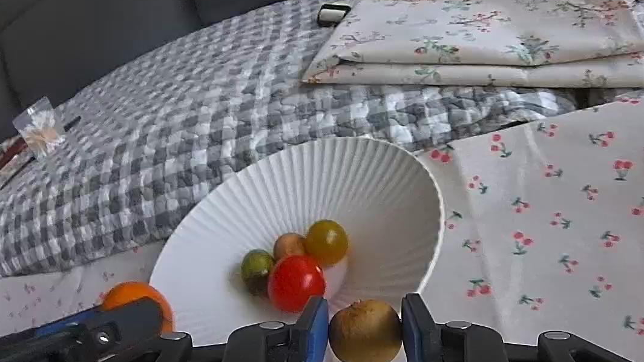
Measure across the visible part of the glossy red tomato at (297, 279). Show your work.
Real size: about 3.8 cm
Endpoints: (270, 299), (318, 265)
Size in pixels = sqrt((318 - 270)^2 + (299 - 265)^2) = 59 px
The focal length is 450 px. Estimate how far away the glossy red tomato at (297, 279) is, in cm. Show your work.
Depth = focal length * real size / size in pixels = 450 * 3.8 / 59 = 29.0 cm
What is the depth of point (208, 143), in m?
0.405
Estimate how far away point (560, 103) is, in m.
0.328
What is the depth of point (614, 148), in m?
0.282
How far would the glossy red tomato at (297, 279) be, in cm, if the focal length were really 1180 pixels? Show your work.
Depth = focal length * real size / size in pixels = 1180 * 3.8 / 59 = 76.0 cm
